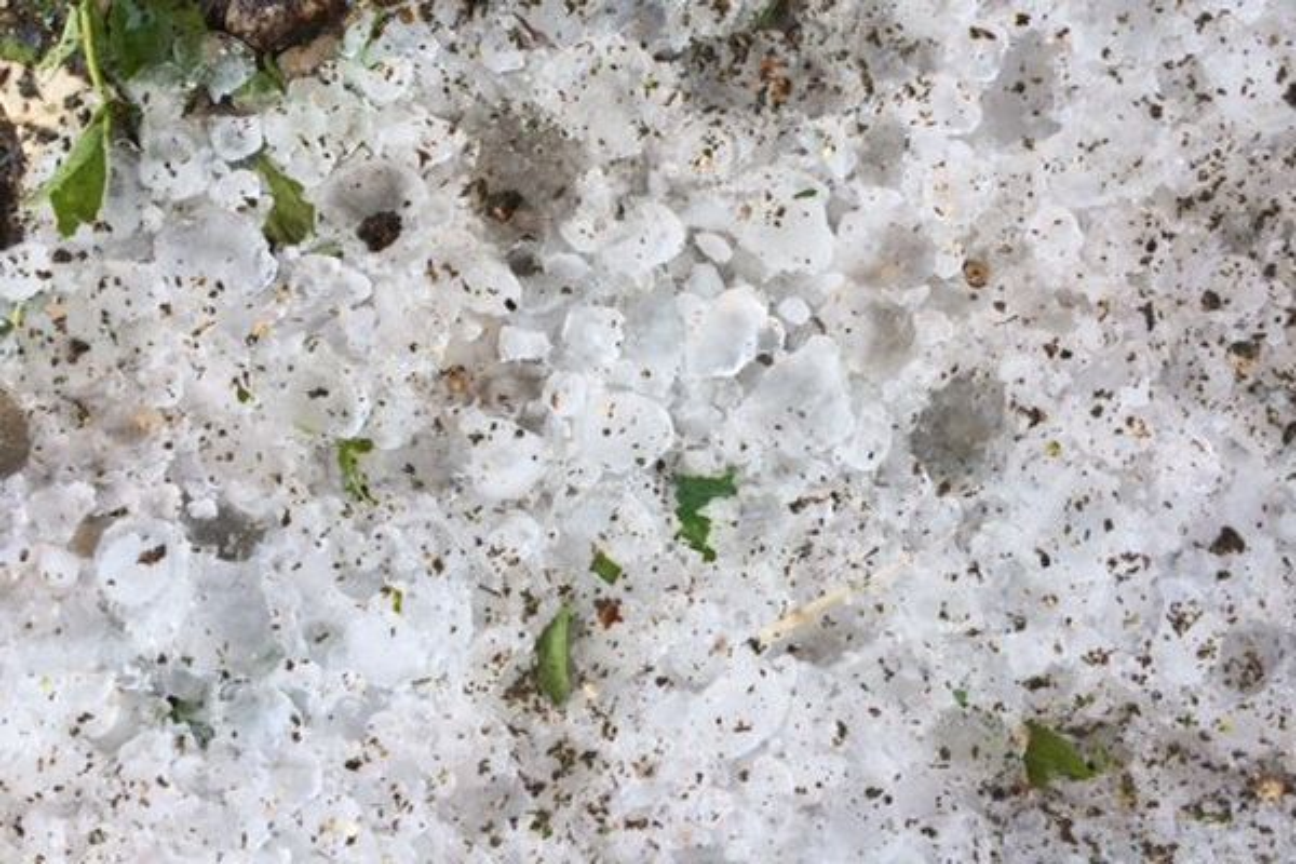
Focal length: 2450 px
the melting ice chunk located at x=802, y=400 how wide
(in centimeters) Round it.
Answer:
2 centimetres
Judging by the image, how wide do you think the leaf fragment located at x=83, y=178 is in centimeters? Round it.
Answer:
1 centimetre
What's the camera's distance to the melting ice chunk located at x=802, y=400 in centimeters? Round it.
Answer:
57 centimetres
